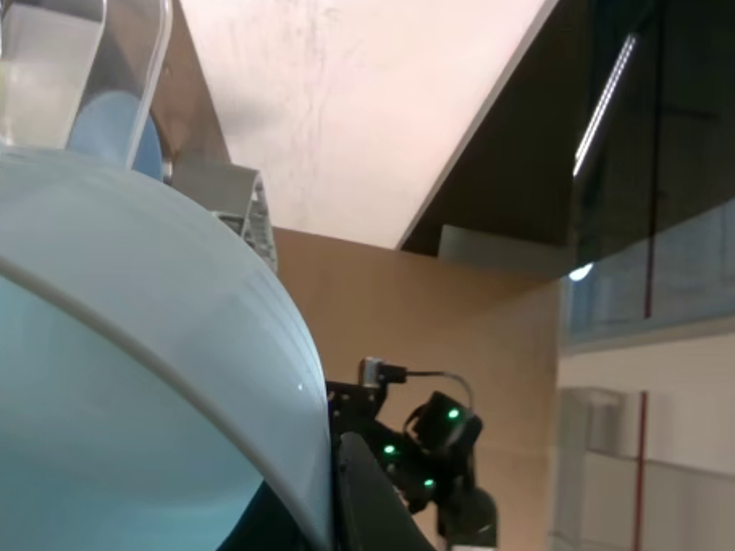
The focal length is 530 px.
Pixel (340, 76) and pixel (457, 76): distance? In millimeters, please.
about 140 millimeters

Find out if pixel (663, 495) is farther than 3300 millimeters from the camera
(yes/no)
no

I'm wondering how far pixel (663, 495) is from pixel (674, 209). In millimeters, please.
about 1167 millimeters

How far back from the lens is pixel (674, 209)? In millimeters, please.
about 2251 millimeters

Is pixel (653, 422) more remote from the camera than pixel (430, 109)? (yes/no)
yes

